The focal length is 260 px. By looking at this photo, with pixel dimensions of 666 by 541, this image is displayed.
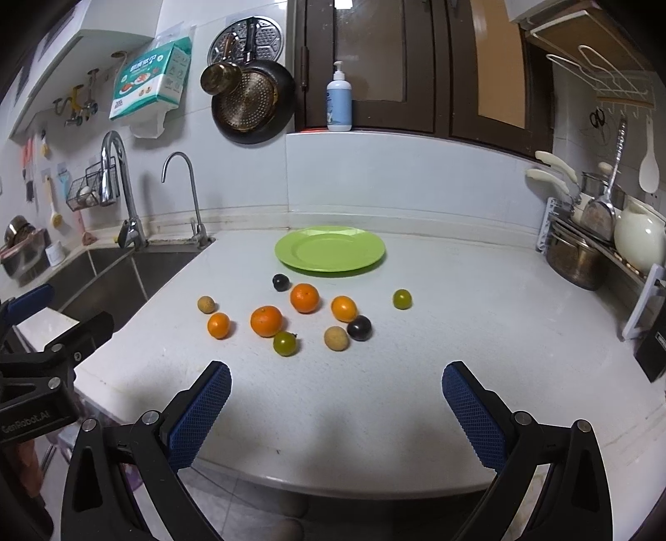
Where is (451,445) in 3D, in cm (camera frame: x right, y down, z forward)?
(10.7, 15.7, 17.5)

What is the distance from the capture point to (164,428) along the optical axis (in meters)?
0.056

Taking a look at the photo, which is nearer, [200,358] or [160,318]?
[200,358]

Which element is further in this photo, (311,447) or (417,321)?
(417,321)

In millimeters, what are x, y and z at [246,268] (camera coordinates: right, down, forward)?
(-164, -5, 473)

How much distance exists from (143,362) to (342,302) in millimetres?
282

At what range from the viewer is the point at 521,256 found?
53.4cm

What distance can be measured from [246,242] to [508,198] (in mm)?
678

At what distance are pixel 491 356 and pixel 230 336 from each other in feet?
1.108

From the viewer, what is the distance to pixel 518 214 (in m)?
0.558

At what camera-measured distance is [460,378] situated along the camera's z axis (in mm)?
85

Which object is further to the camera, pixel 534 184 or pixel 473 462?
pixel 534 184

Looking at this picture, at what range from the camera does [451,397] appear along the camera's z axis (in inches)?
3.54

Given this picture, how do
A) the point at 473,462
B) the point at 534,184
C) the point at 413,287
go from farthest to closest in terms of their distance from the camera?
the point at 534,184 → the point at 413,287 → the point at 473,462

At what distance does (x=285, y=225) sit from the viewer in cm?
65.5

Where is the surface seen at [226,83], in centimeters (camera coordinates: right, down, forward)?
(-24.0, -42.6, 43.0)

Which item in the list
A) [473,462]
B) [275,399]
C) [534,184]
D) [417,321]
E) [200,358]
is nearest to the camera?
[473,462]

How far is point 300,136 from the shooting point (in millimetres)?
552

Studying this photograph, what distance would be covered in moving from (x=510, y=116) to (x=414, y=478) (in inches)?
32.28

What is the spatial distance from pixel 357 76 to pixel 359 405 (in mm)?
714

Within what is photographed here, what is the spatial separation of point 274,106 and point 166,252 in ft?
1.520

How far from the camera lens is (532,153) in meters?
0.521

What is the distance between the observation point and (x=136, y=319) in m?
0.330
